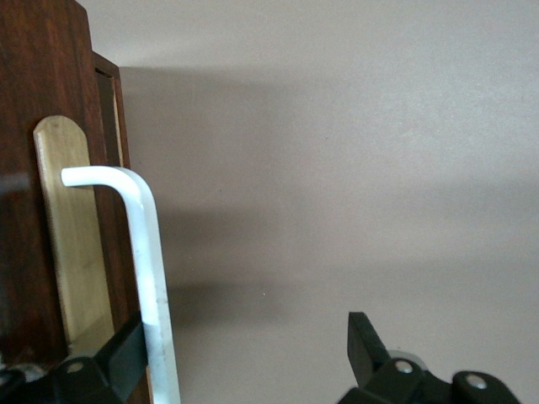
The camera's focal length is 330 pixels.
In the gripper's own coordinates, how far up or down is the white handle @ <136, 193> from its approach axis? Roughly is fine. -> Up 0.07m.
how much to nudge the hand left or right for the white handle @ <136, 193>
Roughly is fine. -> Left 0.04m.
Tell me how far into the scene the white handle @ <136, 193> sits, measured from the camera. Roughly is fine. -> 0.13m.
